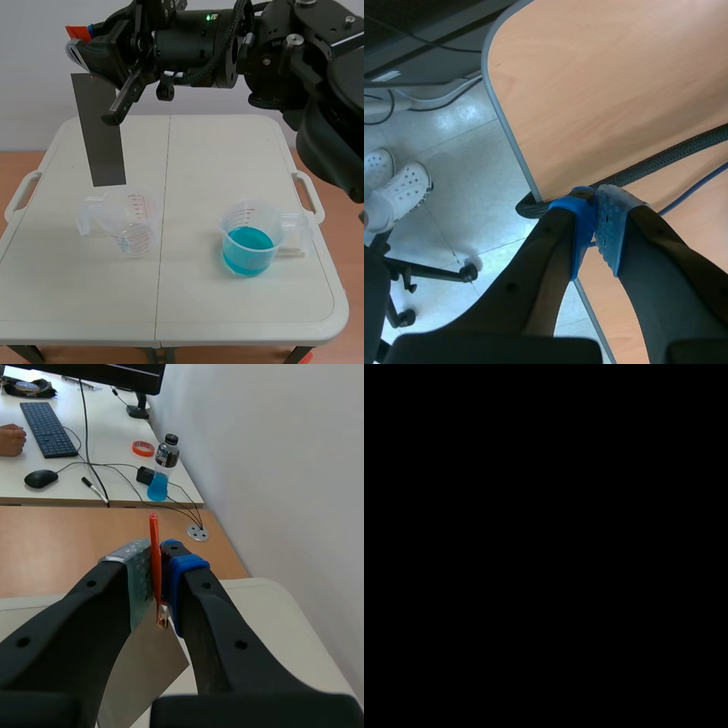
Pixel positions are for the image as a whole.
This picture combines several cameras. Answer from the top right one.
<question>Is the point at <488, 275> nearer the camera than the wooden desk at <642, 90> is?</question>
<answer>no</answer>
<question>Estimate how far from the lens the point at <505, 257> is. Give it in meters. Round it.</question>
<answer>1.15 meters</answer>
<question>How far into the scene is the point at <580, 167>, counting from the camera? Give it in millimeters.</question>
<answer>299 millimeters</answer>
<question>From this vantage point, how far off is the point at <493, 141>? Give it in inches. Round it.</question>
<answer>40 inches</answer>
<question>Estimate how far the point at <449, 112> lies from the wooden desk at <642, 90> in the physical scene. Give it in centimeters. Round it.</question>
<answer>86 centimeters</answer>
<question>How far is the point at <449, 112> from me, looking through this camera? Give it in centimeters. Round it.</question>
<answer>101 centimeters</answer>
